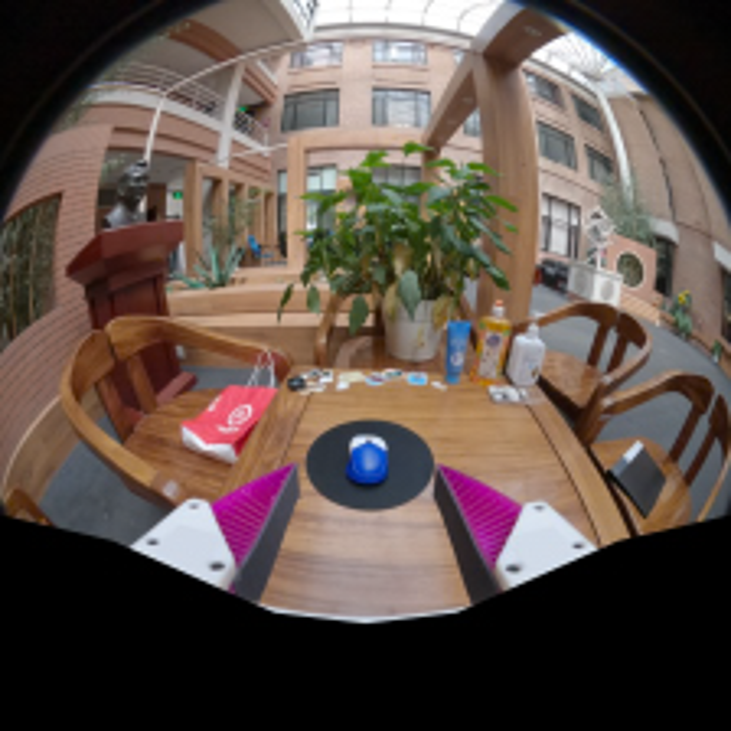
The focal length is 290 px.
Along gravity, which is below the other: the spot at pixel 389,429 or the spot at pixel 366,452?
spot at pixel 389,429
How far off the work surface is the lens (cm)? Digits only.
35.3
